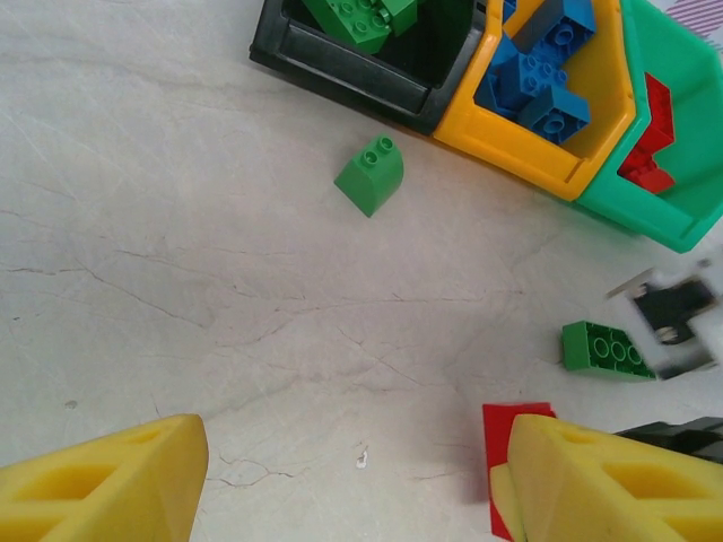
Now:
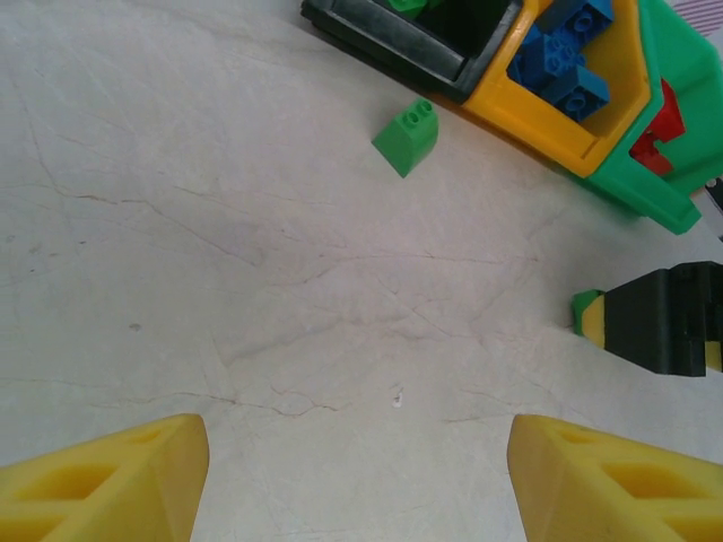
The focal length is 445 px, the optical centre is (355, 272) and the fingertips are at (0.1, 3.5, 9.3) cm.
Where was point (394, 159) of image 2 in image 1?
[357, 199]
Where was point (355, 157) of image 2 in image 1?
[315, 200]
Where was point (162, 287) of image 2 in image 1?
[101, 358]
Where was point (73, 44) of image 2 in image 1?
[11, 111]
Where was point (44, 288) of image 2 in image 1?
out of view
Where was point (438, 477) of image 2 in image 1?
[408, 541]
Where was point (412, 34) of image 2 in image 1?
[368, 68]
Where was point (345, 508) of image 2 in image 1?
out of view
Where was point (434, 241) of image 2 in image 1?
[404, 282]
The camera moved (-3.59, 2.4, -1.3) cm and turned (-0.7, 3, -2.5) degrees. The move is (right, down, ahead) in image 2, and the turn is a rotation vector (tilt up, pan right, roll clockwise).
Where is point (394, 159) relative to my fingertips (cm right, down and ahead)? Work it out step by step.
Match in image 1: (357, 199)
Lens distortion: small
Corrected for the turn = (357, 199) rotated by (0.7, -3, 2.5) degrees = (337, 193)
Parallax in x = 337 − 394 = -57 px
Pixels from centre = 337 − 355 = -18 px
Depth = (focal length × move right − pixels from centre × move ahead) / parallax = (445 × (-3.59) − (-18) × (-1.3)) / (-57) = (-1597.55 − 23.4) / (-57) = -1620.95 / (-57) = 28.4 cm
Right of the camera = (x − centre x) × depth / focal length = (394 − 355) × 28.4 / 445 = 2.5 cm
Down from the camera = (y − centre y) × depth / focal length = (159 − 272) × 28.4 / 445 = -7.2 cm
Offset = (right, down, depth) − fingertips = (2.5, -7.2, 28.4) − (0.1, 3.5, 9.3) = (2.4, -10.7, 19.1) cm
Would the fingertips close on that exact spot? no
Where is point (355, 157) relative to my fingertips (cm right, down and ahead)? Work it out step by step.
Match in image 1: (315, 200)
Lens distortion: small
Corrected for the turn = (315, 200) rotated by (0.7, -3, 2.5) degrees = (295, 192)
Parallax in x = 295 − 355 = -60 px
Pixels from centre = 295 − 355 = -60 px
Depth = (focal length × move right − pixels from centre × move ahead) / parallax = (445 × (-3.59) − (-60) × (-1.3)) / (-60) = (-1597.55 − 78) / (-60) = -1675.55 / (-60) = 27.9 cm
Right of the camera = (x − centre x) × depth / focal length = (355 − 355) × 27.9 / 445 = 0.0 cm
Down from the camera = (y − centre y) × depth / focal length = (157 − 272) × 27.9 / 445 = -7.2 cm
Offset = (right, down, depth) − fingertips = (0.0, -7.2, 27.9) − (0.1, 3.5, 9.3) = (-0.1, -10.7, 18.6) cm
Would the fingertips close on that exact spot? no
